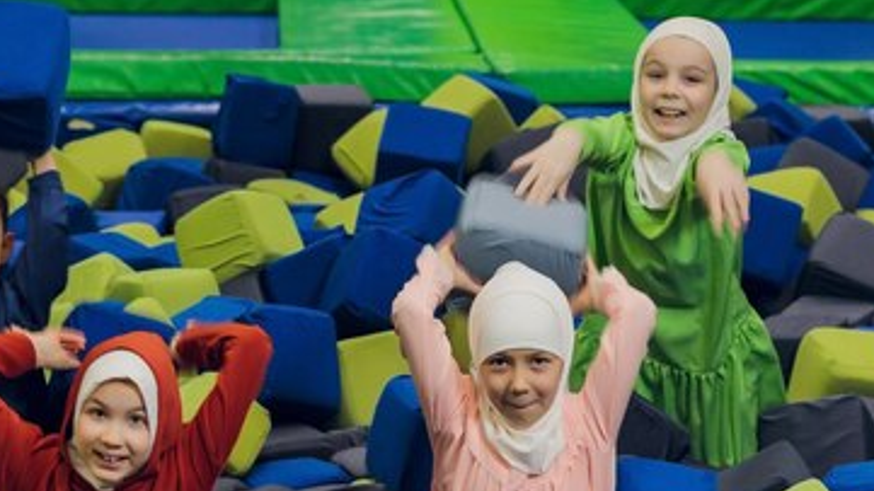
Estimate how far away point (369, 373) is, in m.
6.187
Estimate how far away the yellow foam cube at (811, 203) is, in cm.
724.4
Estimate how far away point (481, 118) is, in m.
7.961
